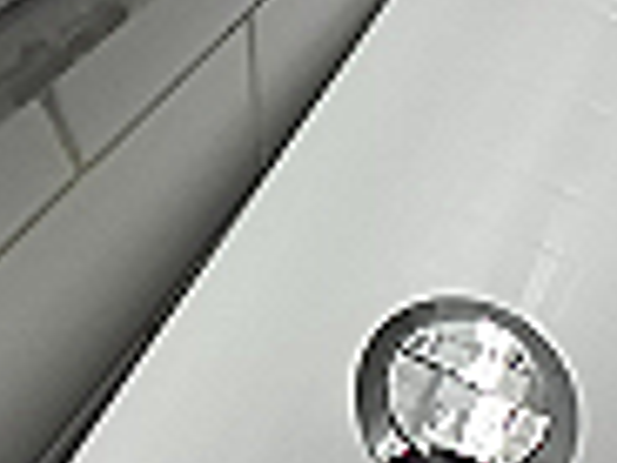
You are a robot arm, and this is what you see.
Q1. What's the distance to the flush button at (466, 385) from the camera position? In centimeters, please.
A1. 17.4

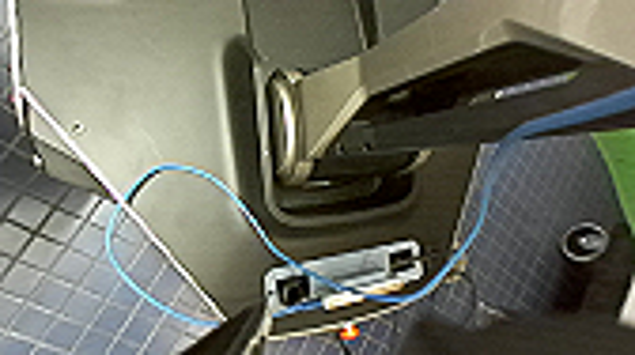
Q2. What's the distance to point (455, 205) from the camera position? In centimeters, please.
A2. 50.1

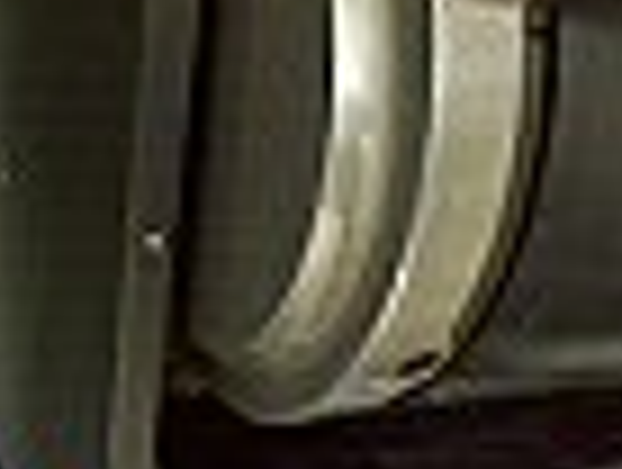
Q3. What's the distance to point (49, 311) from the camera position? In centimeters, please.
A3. 17.3

